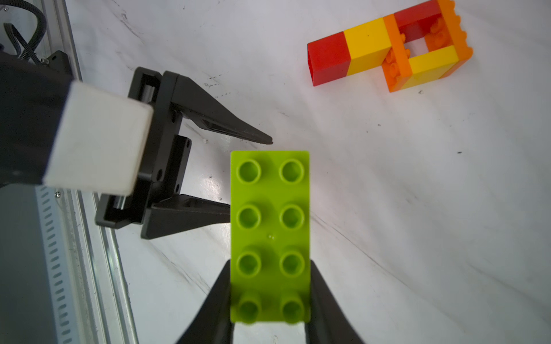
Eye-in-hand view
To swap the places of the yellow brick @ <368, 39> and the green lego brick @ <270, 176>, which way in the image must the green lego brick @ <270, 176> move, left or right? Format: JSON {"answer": "right"}
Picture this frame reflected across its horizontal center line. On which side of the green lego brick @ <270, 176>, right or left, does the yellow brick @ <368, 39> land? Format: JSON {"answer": "right"}
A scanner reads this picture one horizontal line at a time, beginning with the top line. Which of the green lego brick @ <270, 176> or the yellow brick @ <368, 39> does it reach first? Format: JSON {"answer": "the yellow brick"}
